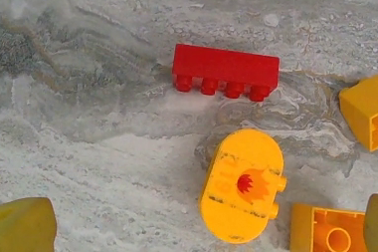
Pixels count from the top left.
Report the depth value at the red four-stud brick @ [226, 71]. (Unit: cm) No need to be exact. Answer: Around 23 cm
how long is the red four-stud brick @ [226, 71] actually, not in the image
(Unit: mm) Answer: Around 64 mm
